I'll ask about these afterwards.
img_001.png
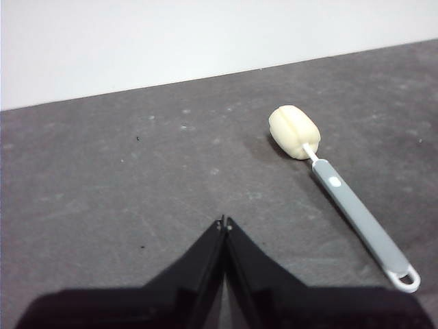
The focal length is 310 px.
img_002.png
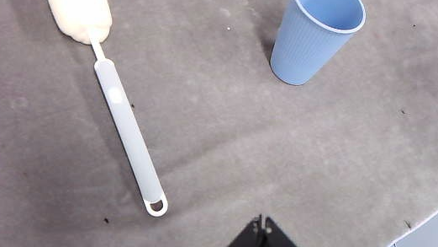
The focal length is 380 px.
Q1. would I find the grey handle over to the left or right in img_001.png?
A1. right

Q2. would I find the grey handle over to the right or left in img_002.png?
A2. left

